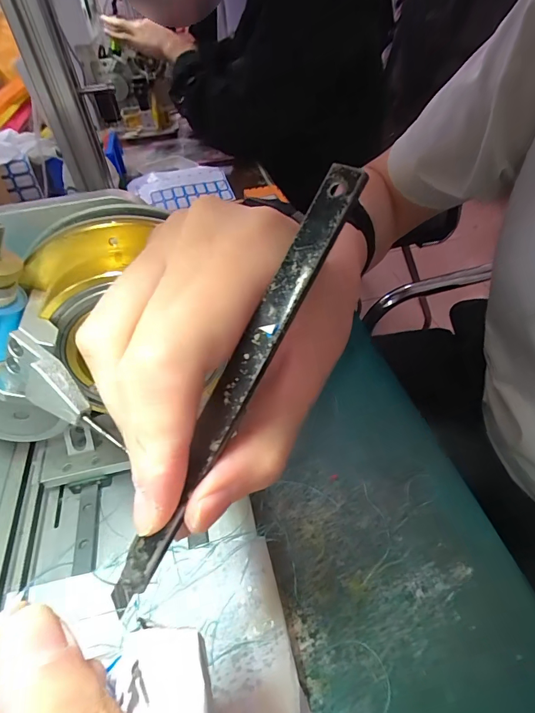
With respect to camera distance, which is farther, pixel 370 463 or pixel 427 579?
pixel 370 463

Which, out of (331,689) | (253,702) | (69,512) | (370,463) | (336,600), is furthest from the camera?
(370,463)

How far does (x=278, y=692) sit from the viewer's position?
0.640ft

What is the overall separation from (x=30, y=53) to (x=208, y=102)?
55.5 centimetres

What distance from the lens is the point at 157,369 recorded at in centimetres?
9.6

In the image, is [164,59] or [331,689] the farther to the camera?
[164,59]

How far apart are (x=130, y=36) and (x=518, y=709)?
40.19 inches

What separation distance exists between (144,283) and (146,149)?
34.79 inches

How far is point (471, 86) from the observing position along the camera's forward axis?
10.87 inches

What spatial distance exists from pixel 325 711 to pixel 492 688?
92mm

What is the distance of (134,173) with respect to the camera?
0.761m

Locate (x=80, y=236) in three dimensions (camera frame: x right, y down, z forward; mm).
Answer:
(-83, -54, 174)

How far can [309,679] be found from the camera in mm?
219

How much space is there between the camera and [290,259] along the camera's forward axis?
109 millimetres

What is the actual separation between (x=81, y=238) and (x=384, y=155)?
32.3 cm

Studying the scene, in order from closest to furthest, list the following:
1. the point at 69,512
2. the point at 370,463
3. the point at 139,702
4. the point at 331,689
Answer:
1. the point at 139,702
2. the point at 331,689
3. the point at 69,512
4. the point at 370,463

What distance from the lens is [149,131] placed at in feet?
2.823

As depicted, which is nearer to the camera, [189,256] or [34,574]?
[189,256]

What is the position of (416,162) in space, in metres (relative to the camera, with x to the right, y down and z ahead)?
(0.123, -0.161, 0.323)

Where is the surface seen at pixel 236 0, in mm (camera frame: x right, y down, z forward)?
(-72, -828, 908)

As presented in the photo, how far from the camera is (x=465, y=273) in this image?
1.789 ft

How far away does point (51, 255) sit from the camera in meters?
0.177

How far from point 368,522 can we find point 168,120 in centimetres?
93.6
